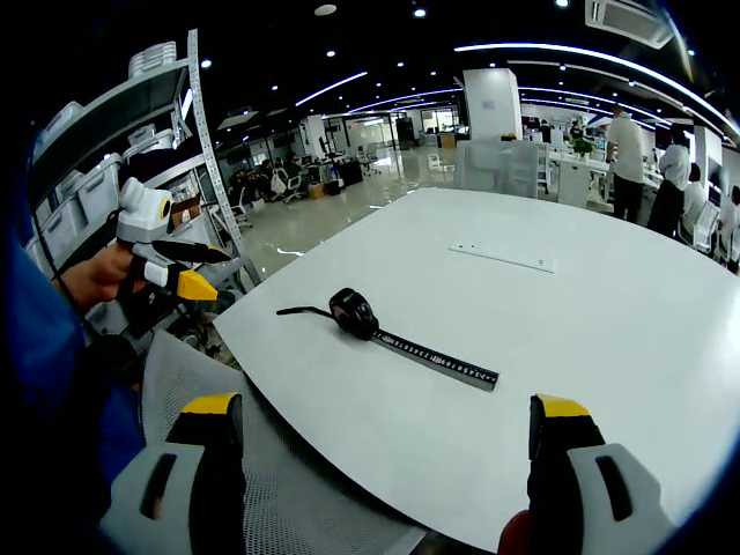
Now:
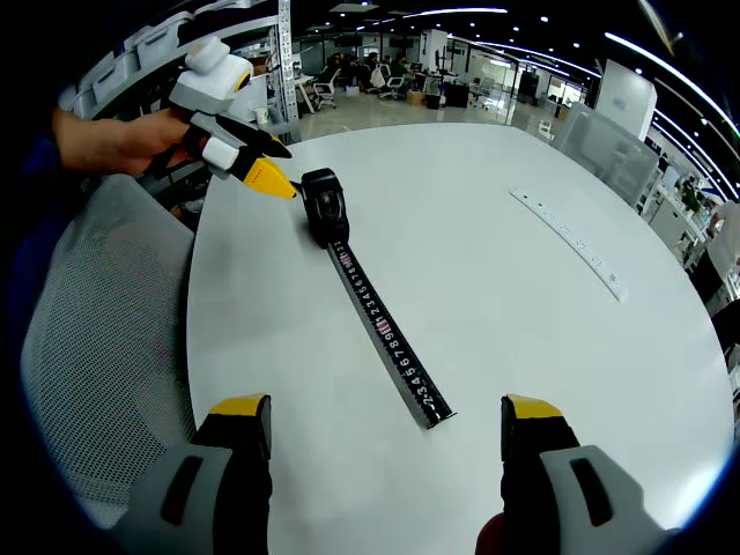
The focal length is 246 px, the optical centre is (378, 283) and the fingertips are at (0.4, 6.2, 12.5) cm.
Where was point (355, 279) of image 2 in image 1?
[404, 346]
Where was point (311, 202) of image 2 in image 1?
[351, 314]
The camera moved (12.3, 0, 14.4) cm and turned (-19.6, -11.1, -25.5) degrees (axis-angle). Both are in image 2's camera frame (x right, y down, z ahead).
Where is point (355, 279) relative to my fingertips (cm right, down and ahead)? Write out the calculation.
In image 1: (404, 346)
Lens distortion: small
Without the rotation = (404, 346) rotated by (19.6, 11.1, 25.5) degrees = (439, 279)
Shift in x = 439 - 355 = 84 px
Pixels from centre = 439 - 378 = 61 px
Depth = (focal length * move right - pixels from centre * move ahead) / shift = (246 * 12.3 - 61 * 14.4) / 84 = (3025.8 - 878.4) / 84 = 2147.4 / 84 = 25.6 cm
Right of the camera = (x - centre x) * depth / focal length = (355 - 378) * 25.6 / 246 = -2.4 cm
Down from the camera = (y - centre y) * depth / focal length = (279 - 283) * 25.6 / 246 = -0.4 cm
From the fingertips = (right, down, depth) - fingertips = (-2.4, -0.4, 25.6) - (0.4, 6.2, 12.5) = (-2.8, -6.6, 13.1) cm
Between the fingers? no
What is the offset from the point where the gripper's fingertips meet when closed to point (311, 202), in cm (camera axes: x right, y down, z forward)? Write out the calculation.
In image 1: (351, 314)
Lens distortion: small
Without the rotation = (351, 314) rotated by (19.6, 11.1, 25.5) degrees = (406, 227)
Shift in x = 406 - 311 = 95 px
Pixels from centre = 406 - 378 = 28 px
Depth = (focal length * move right - pixels from centre * move ahead) / shift = (246 * 12.3 - 28 * 14.4) / 95 = (3025.8 - 403.2) / 95 = 2622.6 / 95 = 27.6 cm
Right of the camera: about -8.1 cm
Down from the camera: about -9.7 cm
From the fingertips = (right, down, depth) - fingertips = (-8.1, -9.7, 27.6) - (0.4, 6.2, 12.5) = (-8.5, -15.9, 15.1) cm
Between the fingers? no
